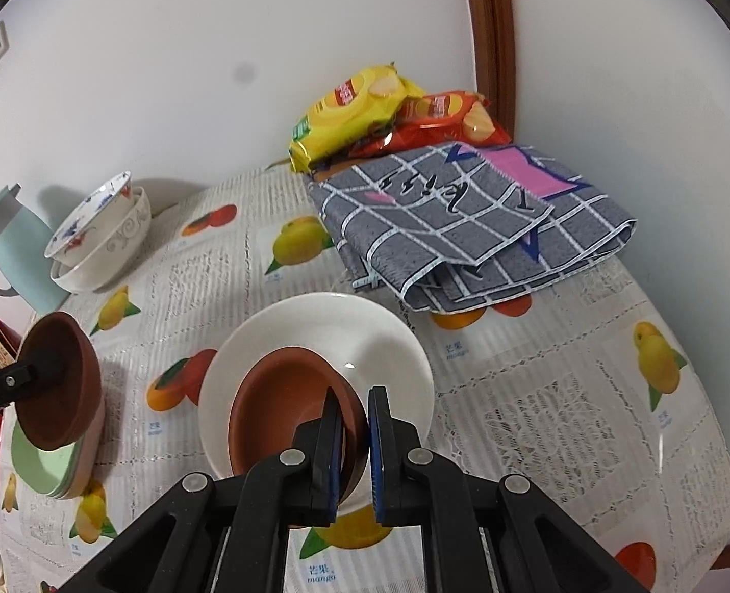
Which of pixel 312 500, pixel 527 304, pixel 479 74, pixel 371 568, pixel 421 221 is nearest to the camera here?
pixel 312 500

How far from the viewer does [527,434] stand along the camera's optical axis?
0.528 ft

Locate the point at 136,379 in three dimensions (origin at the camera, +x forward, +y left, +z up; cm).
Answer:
(22.9, 21.2, -7.4)

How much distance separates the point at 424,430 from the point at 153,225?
49.7cm

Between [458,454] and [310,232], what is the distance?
239mm

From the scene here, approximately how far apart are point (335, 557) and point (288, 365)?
0.399ft

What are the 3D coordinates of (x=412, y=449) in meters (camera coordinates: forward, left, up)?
(0.080, -0.014, -0.042)

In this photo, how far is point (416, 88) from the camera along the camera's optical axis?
0.29 metres

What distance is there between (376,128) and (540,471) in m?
0.36

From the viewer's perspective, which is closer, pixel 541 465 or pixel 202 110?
pixel 541 465

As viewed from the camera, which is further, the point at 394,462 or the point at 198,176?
the point at 198,176

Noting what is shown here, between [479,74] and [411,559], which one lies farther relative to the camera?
[479,74]

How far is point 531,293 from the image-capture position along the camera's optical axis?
0.22 metres

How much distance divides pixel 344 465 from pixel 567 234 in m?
0.25

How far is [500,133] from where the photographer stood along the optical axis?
0.31m

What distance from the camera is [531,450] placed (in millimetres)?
154

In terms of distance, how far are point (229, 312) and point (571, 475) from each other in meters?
0.29

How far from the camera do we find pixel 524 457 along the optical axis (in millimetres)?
153

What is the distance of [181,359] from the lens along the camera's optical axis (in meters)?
0.24

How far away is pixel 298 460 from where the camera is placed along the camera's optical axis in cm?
7.3

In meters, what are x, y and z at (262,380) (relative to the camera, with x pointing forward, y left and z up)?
(0.122, 0.042, -0.035)

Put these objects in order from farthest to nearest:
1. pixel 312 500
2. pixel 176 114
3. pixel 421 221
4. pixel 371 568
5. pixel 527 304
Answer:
pixel 176 114 → pixel 421 221 → pixel 527 304 → pixel 371 568 → pixel 312 500

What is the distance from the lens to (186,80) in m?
0.33
